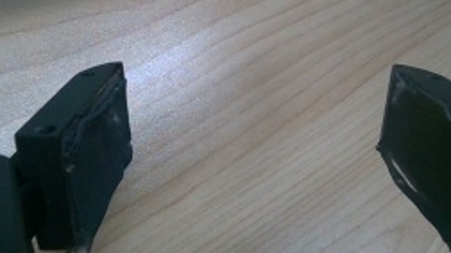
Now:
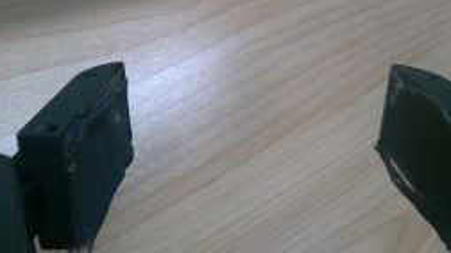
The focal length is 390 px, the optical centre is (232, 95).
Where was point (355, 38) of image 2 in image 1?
[347, 25]
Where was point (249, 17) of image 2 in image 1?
[225, 6]
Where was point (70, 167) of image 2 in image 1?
on the gripper
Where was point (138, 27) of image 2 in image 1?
[93, 25]
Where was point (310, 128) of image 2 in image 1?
[295, 131]
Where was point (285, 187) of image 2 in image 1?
[265, 201]
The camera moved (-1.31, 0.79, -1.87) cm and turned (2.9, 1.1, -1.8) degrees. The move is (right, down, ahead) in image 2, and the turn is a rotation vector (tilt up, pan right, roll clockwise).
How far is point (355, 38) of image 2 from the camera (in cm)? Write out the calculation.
Match in image 1: (347, 25)
Lens distortion: small
Without the rotation = (347, 25) rotated by (-2.9, -1.1, 1.8) degrees = (340, 49)
Shift in x = 340 - 355 = -15 px
Pixels from centre = 340 - 232 = 108 px
Depth = (focal length * move right - pixels from centre * move ahead) / shift = (390 * (-1.31) - 108 * (-1.87)) / (-15) = (-510.9 - (-201.96)) / (-15) = -308.94 / (-15) = 20.6 cm
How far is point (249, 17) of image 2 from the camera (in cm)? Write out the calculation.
Match in image 1: (225, 6)
Lens distortion: small
Without the rotation = (225, 6) rotated by (-2.9, -1.1, 1.8) degrees = (220, 26)
Shift in x = 220 - 249 = -29 px
Pixels from centre = 220 - 232 = -12 px
Depth = (focal length * move right - pixels from centre * move ahead) / shift = (390 * (-1.31) - (-12) * (-1.87)) / (-29) = (-510.9 - 22.44) / (-29) = -533.34 / (-29) = 18.4 cm
